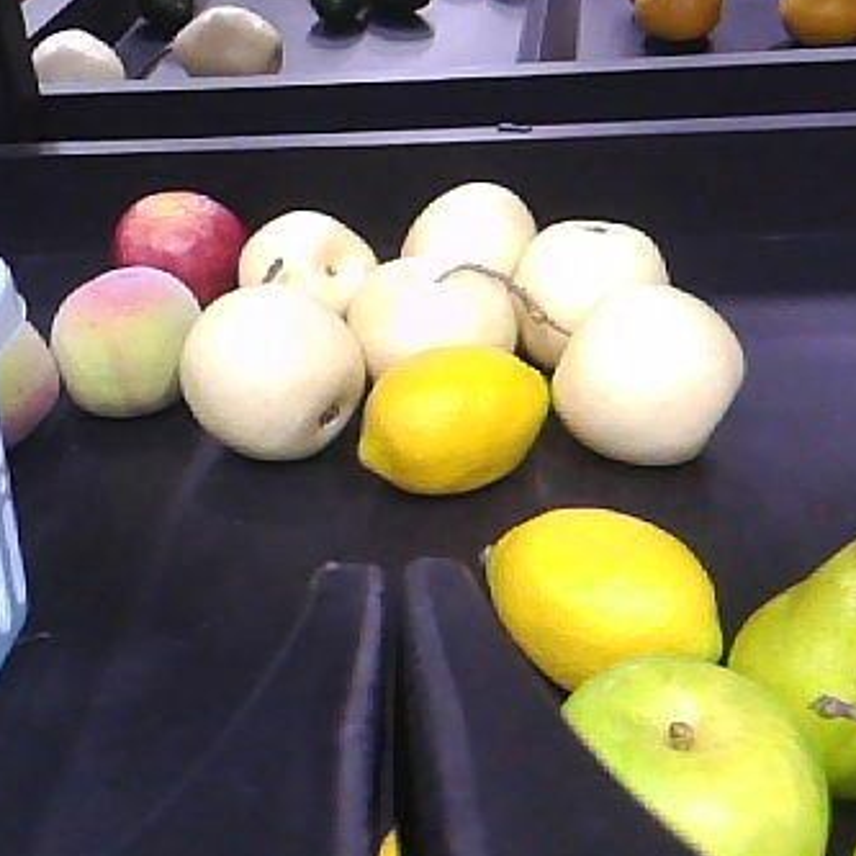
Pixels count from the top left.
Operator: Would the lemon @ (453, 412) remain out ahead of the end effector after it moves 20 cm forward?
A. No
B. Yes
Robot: B.
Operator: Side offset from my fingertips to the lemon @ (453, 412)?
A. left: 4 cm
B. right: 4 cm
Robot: B.
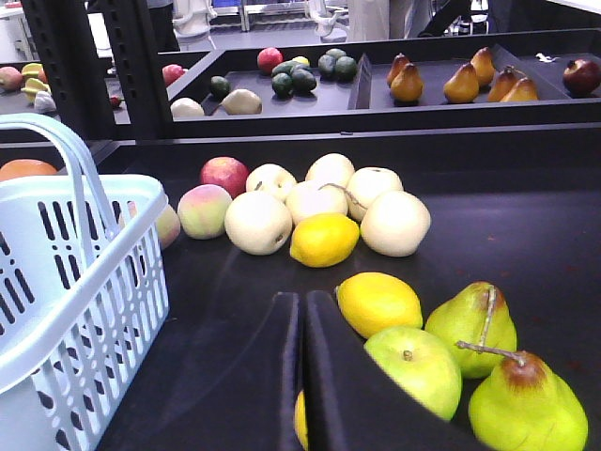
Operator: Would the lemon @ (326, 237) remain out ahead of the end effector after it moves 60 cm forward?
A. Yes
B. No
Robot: B.
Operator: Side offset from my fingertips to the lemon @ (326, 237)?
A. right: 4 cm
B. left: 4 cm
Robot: A.
